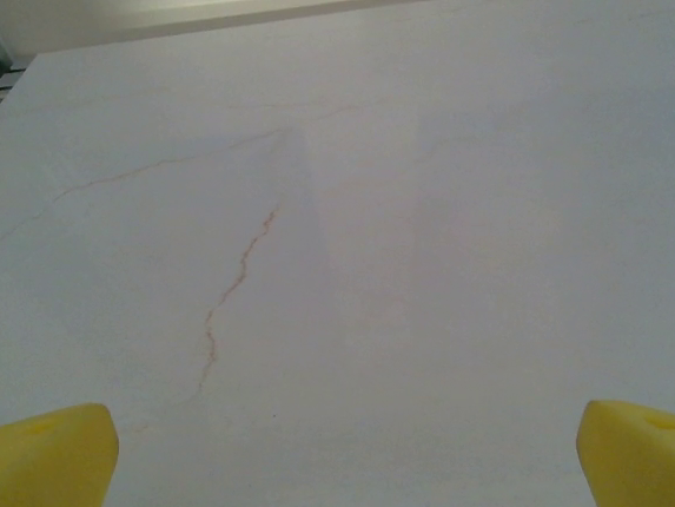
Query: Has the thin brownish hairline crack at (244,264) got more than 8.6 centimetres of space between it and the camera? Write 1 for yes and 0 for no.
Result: 1
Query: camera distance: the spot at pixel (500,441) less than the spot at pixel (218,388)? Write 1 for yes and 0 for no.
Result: 1
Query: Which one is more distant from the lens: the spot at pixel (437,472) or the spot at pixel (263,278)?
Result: The spot at pixel (263,278).
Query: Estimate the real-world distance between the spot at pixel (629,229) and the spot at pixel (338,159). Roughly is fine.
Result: About 14 centimetres.
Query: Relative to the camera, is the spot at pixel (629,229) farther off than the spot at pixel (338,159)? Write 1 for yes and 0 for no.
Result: 0
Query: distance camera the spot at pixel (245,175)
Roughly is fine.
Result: About 25 centimetres.
